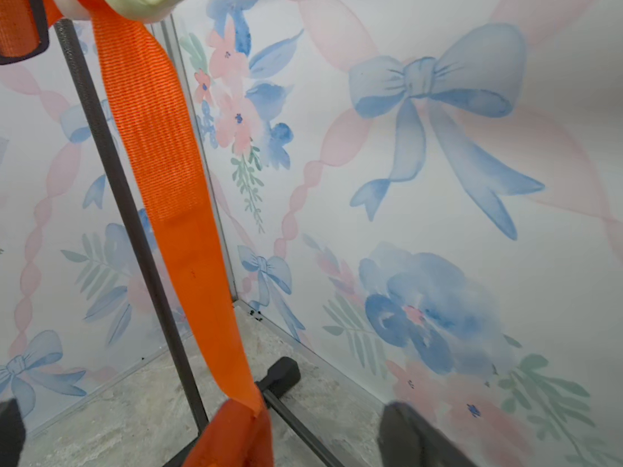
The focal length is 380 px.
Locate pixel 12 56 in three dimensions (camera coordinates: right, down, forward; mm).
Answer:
(-117, -66, 121)

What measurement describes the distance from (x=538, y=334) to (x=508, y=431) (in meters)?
0.114

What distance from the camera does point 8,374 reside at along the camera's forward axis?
1.661 ft

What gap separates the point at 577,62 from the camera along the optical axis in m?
0.283

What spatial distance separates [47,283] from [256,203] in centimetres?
35.4

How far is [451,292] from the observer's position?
413 mm

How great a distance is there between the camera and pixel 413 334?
0.466 metres

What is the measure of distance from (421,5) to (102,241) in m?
0.528

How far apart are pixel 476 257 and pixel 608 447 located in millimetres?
155

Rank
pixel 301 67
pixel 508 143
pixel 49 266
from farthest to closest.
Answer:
pixel 49 266, pixel 301 67, pixel 508 143

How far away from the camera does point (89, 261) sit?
0.559m

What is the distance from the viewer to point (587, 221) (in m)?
0.317

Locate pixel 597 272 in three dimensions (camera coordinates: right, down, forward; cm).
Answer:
(18.8, 2.3, 32.6)

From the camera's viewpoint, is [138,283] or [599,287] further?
[138,283]

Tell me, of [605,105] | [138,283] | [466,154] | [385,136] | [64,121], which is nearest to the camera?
[605,105]

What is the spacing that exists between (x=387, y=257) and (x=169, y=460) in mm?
356

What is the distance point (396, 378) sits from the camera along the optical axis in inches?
20.19

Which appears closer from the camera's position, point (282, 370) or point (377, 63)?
point (377, 63)

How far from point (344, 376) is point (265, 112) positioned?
1.165 ft

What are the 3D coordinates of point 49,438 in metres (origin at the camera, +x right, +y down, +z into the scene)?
(-0.382, 0.286, 0.488)

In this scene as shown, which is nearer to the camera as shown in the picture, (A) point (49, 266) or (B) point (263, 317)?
(A) point (49, 266)

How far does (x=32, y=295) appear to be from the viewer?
0.504 m

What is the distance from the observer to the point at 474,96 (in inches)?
12.89
